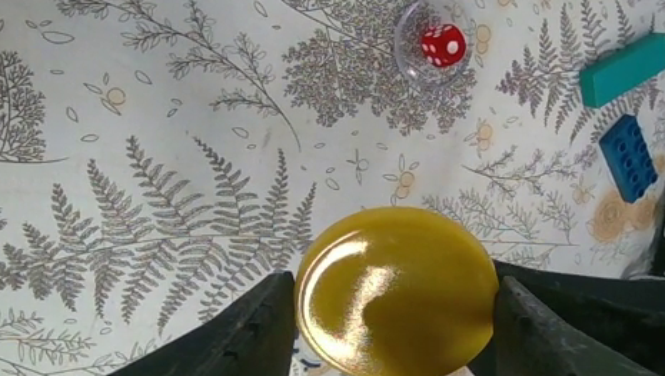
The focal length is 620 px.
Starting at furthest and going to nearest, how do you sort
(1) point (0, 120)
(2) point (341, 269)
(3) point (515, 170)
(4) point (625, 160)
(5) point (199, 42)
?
(4) point (625, 160) → (3) point (515, 170) → (5) point (199, 42) → (1) point (0, 120) → (2) point (341, 269)

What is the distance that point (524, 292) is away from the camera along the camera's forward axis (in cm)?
11.9

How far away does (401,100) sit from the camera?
0.344 m

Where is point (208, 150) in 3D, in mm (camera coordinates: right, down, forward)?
(-59, -18, 306)

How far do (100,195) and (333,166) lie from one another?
0.117 m

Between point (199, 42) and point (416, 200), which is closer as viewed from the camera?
point (199, 42)

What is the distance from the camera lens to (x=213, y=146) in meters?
0.306

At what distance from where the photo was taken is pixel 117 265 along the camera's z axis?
11.92 inches

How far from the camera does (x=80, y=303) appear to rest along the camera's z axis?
30.1 centimetres

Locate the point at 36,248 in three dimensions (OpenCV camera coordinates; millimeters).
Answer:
(-129, 27, 285)

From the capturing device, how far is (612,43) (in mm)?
403

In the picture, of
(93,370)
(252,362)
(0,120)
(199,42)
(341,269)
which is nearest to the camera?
(252,362)

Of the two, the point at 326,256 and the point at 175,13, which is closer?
the point at 326,256

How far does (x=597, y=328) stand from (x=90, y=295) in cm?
23.0

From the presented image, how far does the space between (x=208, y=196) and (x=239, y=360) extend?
0.227 m

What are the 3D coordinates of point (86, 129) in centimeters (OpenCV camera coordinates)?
(-10.6, -2.5, 28.0)

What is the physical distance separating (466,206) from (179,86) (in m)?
0.192

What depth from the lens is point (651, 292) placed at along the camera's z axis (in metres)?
0.176

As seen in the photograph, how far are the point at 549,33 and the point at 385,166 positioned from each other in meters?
0.138

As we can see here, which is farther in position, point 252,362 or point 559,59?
point 559,59

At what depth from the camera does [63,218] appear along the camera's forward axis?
28.7cm

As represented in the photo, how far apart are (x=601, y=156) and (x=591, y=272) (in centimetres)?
9.5

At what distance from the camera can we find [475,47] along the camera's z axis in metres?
0.355
